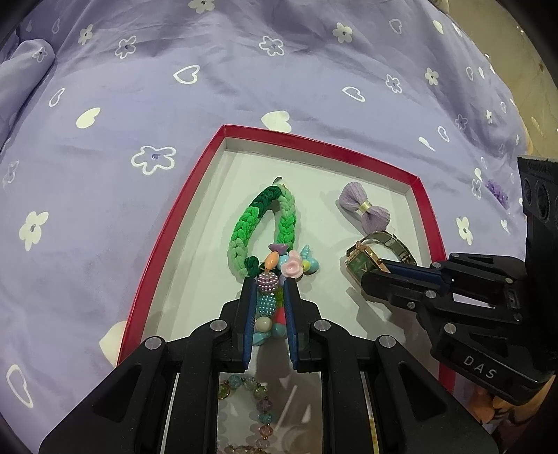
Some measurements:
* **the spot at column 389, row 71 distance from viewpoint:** 28.8 cm
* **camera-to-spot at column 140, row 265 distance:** 12.4 cm
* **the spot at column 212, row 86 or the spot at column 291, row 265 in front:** The spot at column 291, row 265
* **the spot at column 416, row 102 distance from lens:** 30.7 cm
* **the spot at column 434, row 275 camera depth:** 10.6 cm
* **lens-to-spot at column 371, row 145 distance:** 23.1 cm
